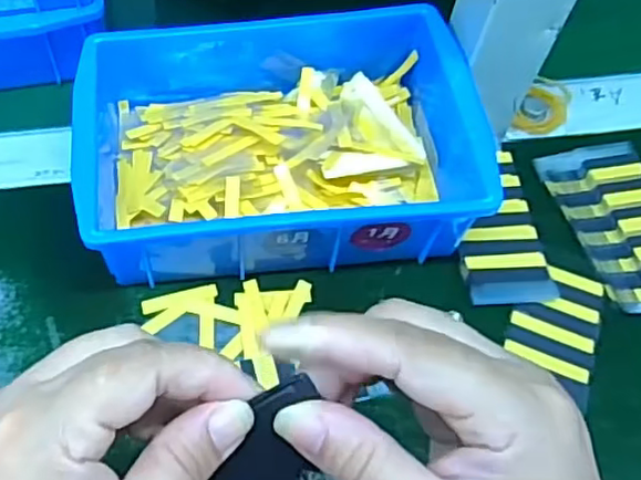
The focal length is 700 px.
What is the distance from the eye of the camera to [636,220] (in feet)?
1.317

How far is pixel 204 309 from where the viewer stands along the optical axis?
0.358 metres

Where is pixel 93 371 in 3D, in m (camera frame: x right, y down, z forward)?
(-0.061, 0.035, 0.184)

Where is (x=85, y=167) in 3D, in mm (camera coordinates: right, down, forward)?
(-114, -35, 324)

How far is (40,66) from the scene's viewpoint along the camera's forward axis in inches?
16.00

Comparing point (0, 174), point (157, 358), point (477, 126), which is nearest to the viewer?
point (157, 358)

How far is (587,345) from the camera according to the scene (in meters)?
0.374

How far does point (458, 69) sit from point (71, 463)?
0.904ft

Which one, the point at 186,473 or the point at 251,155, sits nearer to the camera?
the point at 186,473

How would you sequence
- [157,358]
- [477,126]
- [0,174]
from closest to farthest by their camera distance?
1. [157,358]
2. [477,126]
3. [0,174]

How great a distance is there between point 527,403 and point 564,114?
296 mm

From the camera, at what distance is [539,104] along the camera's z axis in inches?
17.36

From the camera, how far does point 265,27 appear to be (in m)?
0.390

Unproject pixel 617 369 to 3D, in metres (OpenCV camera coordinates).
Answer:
(0.141, 0.062, 0.369)

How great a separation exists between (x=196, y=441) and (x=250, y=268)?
17.5cm

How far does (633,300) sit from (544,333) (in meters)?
0.048

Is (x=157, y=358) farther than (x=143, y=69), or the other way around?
(x=143, y=69)

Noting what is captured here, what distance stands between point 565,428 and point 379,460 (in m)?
0.049

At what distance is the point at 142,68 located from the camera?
0.406m

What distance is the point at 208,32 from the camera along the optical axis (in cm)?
38.5

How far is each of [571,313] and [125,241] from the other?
231 millimetres

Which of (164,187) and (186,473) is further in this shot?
(164,187)

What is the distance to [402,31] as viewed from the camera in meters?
0.396
